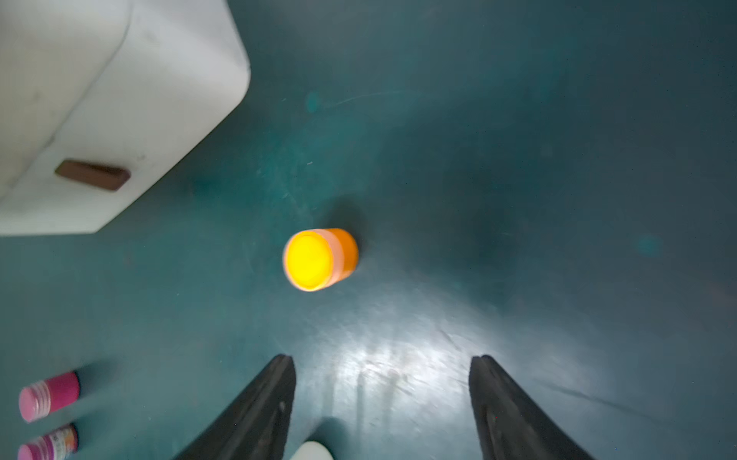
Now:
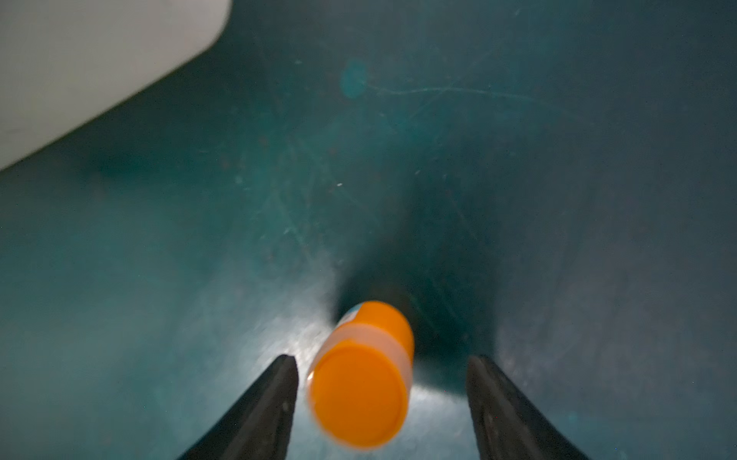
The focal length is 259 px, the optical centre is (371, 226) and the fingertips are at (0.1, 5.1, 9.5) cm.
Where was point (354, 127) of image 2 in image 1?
[314, 128]
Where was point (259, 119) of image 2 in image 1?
[266, 135]
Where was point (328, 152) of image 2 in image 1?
[302, 146]
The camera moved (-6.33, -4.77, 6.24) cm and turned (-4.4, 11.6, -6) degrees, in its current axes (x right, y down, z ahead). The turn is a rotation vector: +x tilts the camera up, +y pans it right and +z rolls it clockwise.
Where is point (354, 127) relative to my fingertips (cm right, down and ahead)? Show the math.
In image 1: (314, 128)
Lens distortion: small
Corrected for the turn = (314, 128) rotated by (4.4, -11.6, 6) degrees = (266, 88)
Disparity in x = 266 - 354 = -88 px
Pixels from centre = 266 - 371 = -105 px
Depth = (focal length * move right - pixels from centre * move ahead) / disparity = (259 * (-6.33) - (-105) * 6.24) / (-88) = (-1639.47 - (-655.2)) / (-88) = -984.27 / (-88) = 11.2 cm
Right of the camera ≈ -0.8 cm
Down from the camera ≈ -4.0 cm
From the fingertips = (right, down, depth) - fingertips = (-0.8, -4.0, 11.2) - (0.1, 5.1, 9.5) = (-0.9, -9.1, 1.7) cm
Is that point where the fingertips would close? no
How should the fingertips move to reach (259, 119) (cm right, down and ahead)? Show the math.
In image 1: (266, 135)
Lens distortion: small
Corrected for the turn = (266, 135) rotated by (4.4, -11.6, 6) degrees = (207, 85)
Disparity in x = 207 - 259 = -52 px
Pixels from centre = 207 - 371 = -164 px
Depth = (focal length * move right - pixels from centre * move ahead) / disparity = (259 * (-6.33) - (-164) * 6.24) / (-52) = (-1639.47 - (-1023.36)) / (-52) = -616.11 / (-52) = 11.8 cm
Right of the camera ≈ -5.2 cm
Down from the camera ≈ -4.6 cm
From the fingertips = (right, down, depth) - fingertips = (-5.2, -4.6, 11.8) - (0.1, 5.1, 9.5) = (-5.3, -9.7, 2.3) cm
Is that point where the fingertips would close? no
